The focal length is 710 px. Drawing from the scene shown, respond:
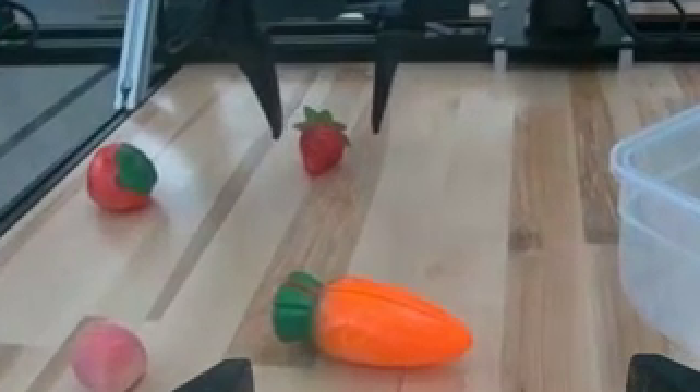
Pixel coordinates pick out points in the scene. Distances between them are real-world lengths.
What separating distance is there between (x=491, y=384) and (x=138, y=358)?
162 millimetres

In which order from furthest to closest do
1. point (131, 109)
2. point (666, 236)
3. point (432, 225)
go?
point (131, 109)
point (432, 225)
point (666, 236)

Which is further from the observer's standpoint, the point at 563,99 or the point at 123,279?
the point at 563,99

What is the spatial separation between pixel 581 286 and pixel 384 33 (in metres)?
0.196

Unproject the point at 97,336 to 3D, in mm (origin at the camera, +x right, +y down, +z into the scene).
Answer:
(-115, 64, 324)

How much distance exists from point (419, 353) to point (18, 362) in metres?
0.200

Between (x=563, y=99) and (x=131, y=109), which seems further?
(x=131, y=109)

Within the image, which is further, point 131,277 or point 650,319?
point 131,277

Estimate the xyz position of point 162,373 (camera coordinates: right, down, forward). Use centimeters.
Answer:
(-8.9, 8.5, 33.6)

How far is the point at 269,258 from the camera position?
0.412 metres

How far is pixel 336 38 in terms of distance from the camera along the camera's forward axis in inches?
27.00

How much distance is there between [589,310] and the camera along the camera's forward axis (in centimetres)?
34.8

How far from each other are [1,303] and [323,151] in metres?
0.217

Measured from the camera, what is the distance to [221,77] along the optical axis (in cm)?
67.7

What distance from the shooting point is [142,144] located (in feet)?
1.844

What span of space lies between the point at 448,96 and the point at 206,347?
326 mm

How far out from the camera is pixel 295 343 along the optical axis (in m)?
0.347

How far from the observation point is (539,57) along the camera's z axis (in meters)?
0.627

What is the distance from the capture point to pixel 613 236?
1.316 ft

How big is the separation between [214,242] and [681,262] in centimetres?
26.0

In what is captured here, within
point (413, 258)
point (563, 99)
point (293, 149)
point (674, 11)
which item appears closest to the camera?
point (413, 258)

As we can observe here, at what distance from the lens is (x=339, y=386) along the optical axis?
31.8cm

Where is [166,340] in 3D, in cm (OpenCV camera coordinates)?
(-9.2, 7.3, 35.7)
